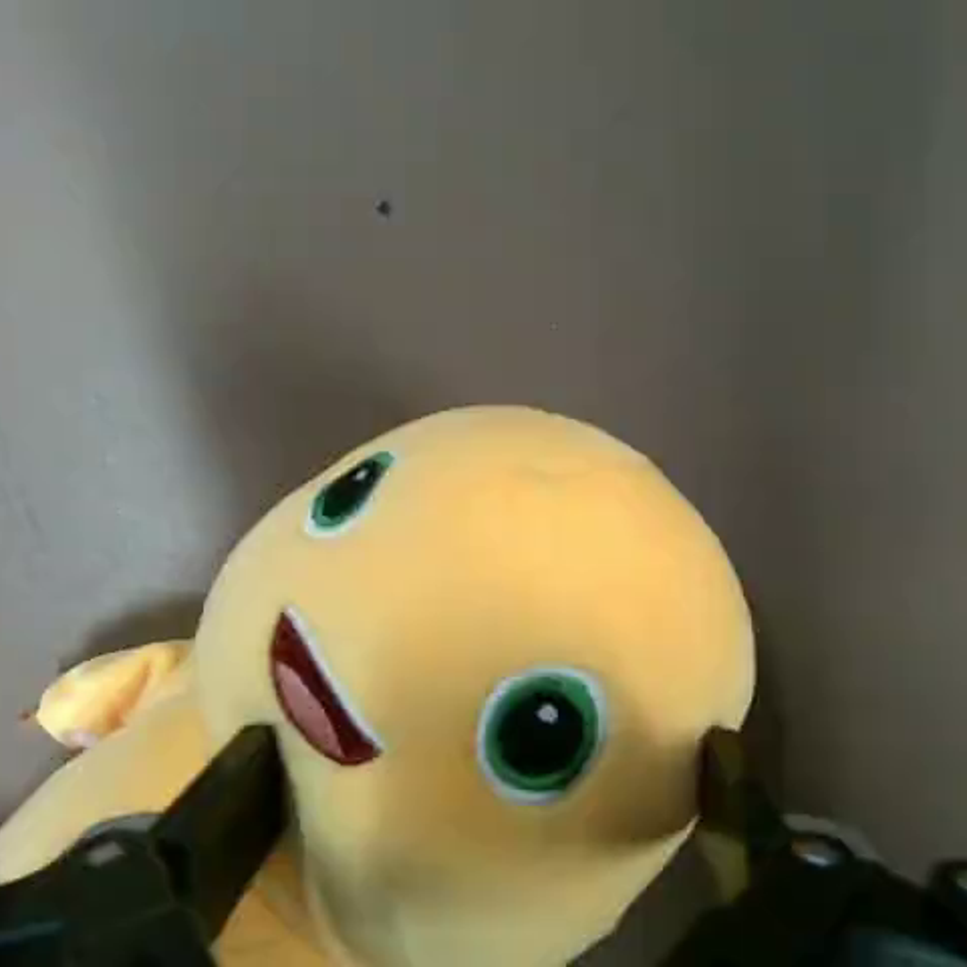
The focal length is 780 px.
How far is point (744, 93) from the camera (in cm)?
19.9
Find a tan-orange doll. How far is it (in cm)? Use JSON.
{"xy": [486, 633], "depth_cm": 12.0}
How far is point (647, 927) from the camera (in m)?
0.28
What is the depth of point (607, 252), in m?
0.21
